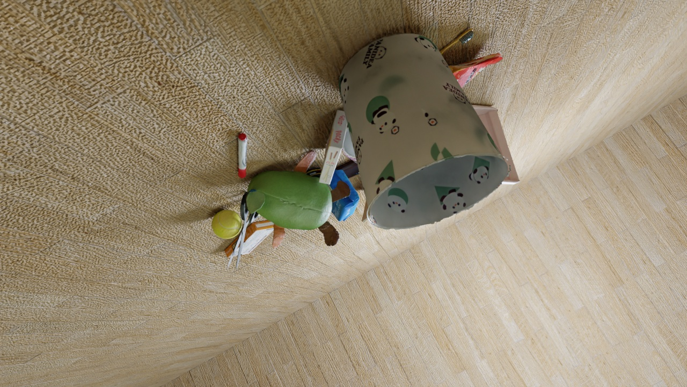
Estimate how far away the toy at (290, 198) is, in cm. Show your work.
Edges: (245, 192), (351, 192)
Actual size across the line of sight ≈ 22.7 cm
Apparent size = 351 - 245 = 106 px
Focal length ≈ 490 px
Distance = focal length * actual size / apparent size = 490 * 22.7 / 106 = 104.9 cm
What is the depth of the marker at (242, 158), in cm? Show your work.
Edges: (242, 132), (242, 178)
Actual size across the line of sight ≈ 8.3 cm
Apparent size = 178 - 132 = 46 px
Distance = focal length * actual size / apparent size = 490 * 8.3 / 46 = 88.4 cm
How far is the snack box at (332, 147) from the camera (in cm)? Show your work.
Edges: (343, 110), (325, 183)
Actual size across the line of sight ≈ 15.0 cm
Apparent size = sqrt((343 - 325)^2 + (183 - 110)^2) = 75 px
Distance = focal length * actual size / apparent size = 490 * 15.0 / 75 = 98.0 cm
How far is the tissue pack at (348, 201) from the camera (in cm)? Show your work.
Edges: (342, 169), (345, 220)
Actual size across the line of sight ≈ 12.4 cm
Apparent size = sqrt((345 - 342)^2 + (220 - 169)^2) = 51 px
Distance = focal length * actual size / apparent size = 490 * 12.4 / 51 = 119.1 cm
